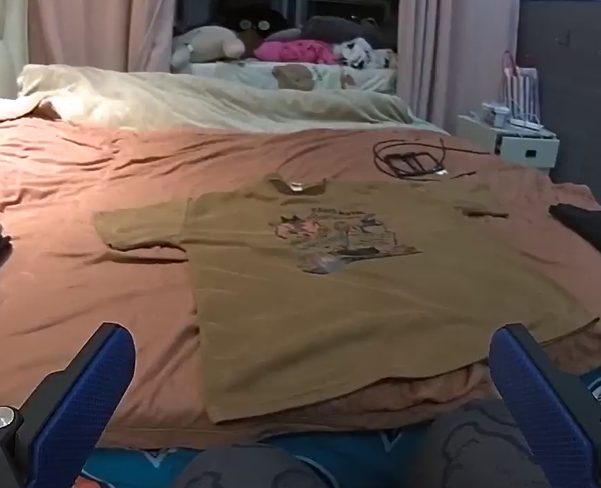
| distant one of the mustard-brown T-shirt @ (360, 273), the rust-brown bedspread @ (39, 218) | The rust-brown bedspread. |
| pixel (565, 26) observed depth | 161.3 centimeters. |
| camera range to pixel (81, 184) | 87.8 centimeters. |
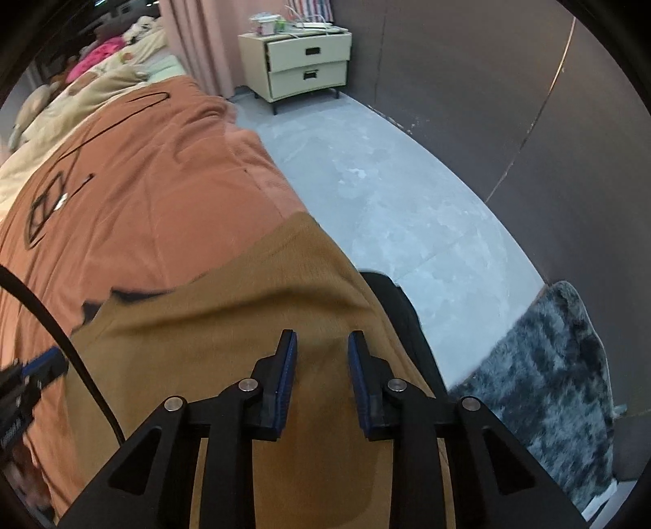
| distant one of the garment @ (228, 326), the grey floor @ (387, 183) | The grey floor. |
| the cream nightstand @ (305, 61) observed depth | 95.3 centimeters. |
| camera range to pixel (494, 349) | 60.9 centimeters. |
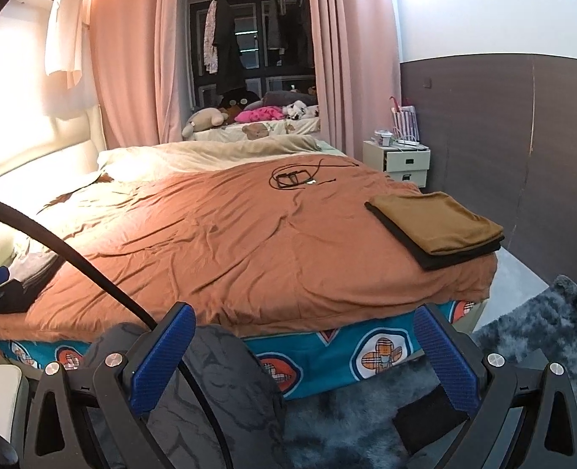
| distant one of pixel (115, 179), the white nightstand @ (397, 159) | The white nightstand @ (397, 159). |
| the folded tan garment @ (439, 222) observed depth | 59.3 centimeters. |
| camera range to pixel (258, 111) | 212.6 centimeters. |
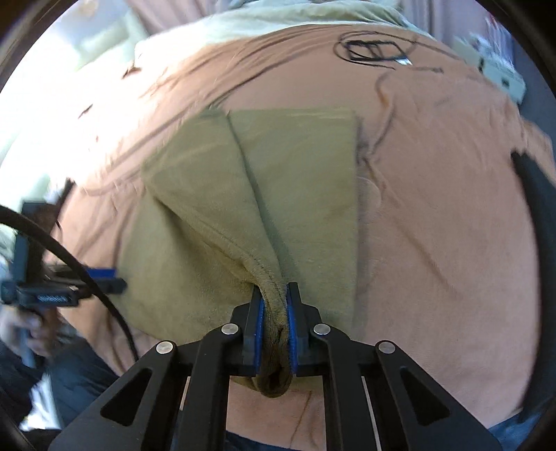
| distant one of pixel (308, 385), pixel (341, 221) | Pixel (341, 221). |
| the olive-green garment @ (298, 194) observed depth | 23.9 centimeters. |
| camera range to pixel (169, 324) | 20.5 centimeters. |
